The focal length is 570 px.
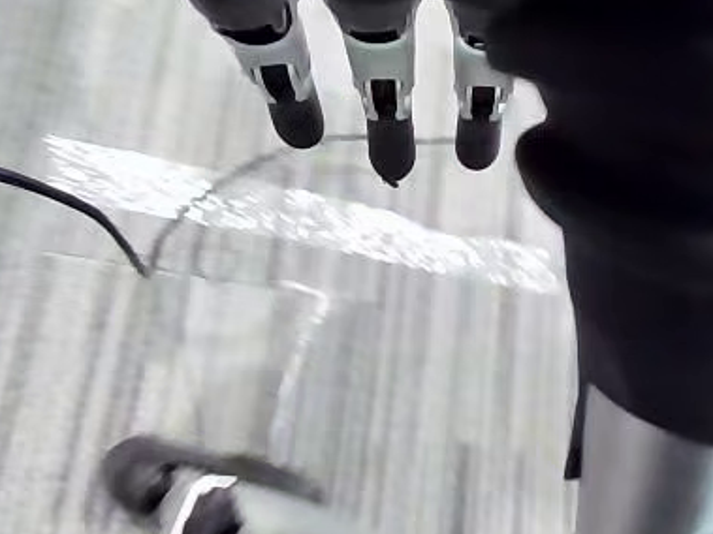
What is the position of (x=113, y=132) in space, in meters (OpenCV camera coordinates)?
(-0.223, -0.127, 0.579)

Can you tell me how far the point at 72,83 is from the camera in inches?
22.73

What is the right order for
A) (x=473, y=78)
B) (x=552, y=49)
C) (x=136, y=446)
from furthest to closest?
1. (x=136, y=446)
2. (x=473, y=78)
3. (x=552, y=49)

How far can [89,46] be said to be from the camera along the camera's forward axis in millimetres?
586

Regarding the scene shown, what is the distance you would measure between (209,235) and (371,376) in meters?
0.212

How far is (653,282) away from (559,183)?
0.018 metres

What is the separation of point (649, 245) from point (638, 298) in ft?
0.035

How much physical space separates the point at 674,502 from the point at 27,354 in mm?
551

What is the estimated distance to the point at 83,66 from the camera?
0.581 m

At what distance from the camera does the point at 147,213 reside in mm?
576

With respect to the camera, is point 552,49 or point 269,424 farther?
point 269,424

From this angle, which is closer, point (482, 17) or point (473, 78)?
point (482, 17)

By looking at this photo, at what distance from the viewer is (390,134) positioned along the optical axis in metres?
0.175

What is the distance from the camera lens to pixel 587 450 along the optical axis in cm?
10.7

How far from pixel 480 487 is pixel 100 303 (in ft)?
1.351

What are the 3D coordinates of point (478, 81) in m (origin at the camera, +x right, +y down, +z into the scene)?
(0.038, -0.058, 0.171)

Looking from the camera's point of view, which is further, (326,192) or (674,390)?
(326,192)

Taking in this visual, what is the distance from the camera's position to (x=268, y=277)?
1.937 feet

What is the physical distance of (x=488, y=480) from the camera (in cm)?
60.7

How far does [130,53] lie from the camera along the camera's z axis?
1.947 ft

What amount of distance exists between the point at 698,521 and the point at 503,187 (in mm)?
598

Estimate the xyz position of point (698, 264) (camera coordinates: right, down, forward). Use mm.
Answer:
(41, 0, 62)

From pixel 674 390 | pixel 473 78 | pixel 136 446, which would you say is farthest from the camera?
pixel 136 446
